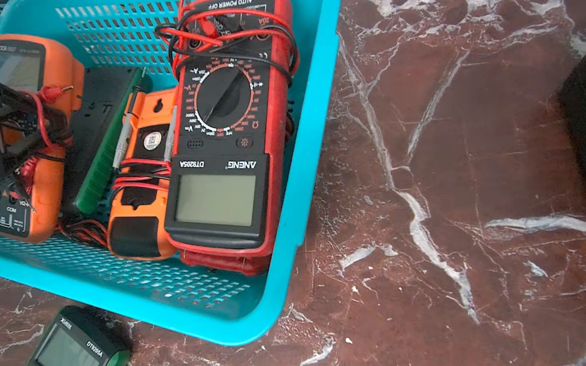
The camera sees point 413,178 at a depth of 29.3 cm.
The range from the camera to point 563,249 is 25.4 cm.
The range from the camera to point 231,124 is 23.0 cm.
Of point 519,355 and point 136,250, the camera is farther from point 136,250.
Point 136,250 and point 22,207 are 10.6 cm apart.
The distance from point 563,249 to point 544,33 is 18.5 cm.
